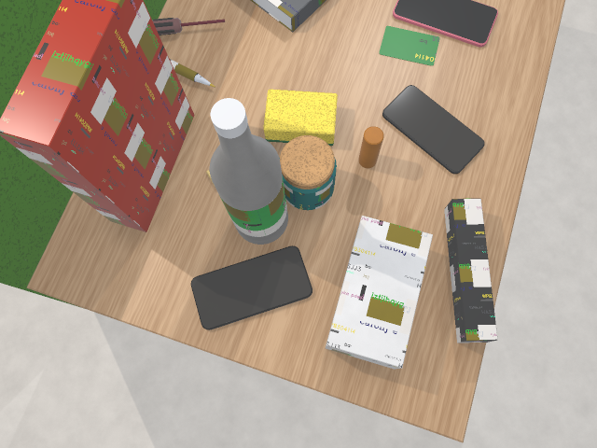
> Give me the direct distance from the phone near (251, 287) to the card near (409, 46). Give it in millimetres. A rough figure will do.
447
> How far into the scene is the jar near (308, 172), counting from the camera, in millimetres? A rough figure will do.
646
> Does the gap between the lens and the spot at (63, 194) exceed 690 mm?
yep
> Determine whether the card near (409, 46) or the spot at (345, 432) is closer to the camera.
card near (409, 46)
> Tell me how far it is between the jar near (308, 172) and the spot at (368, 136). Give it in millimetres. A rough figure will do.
97
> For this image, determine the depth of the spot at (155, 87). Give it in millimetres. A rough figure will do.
625
